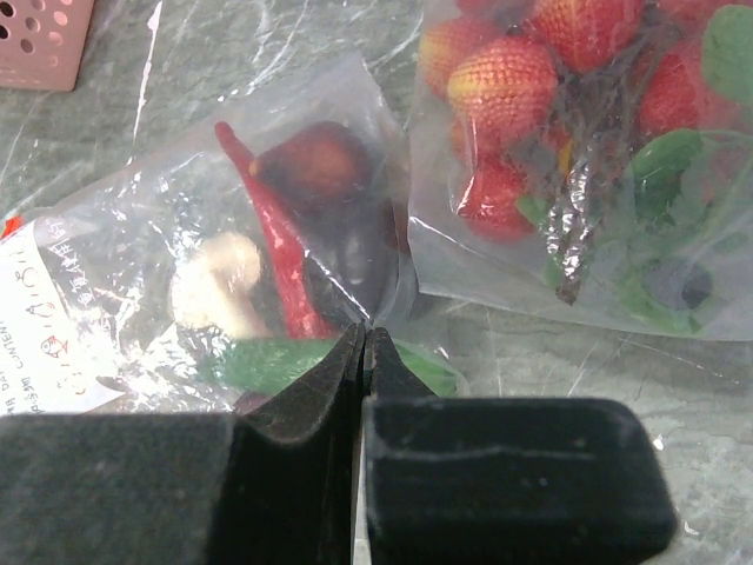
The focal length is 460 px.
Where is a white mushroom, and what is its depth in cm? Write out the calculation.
Pixel: (210, 287)
Edge pixels: (171, 291), (254, 284)
Apparent size = √((254 - 171)² + (291 - 284)²) = 83 px
Real size ≈ 4.3 cm
Distance = focal length × real size / apparent size = 460 × 4.3 / 83 = 23.8 cm
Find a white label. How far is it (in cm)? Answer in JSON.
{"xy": [45, 377], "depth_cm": 20.6}
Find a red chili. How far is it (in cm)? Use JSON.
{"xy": [304, 324], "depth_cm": 23.3}
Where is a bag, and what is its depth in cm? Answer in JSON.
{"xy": [581, 140], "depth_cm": 15.3}
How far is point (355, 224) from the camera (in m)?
0.225
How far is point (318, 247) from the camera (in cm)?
22.8
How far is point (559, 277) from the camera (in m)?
0.156
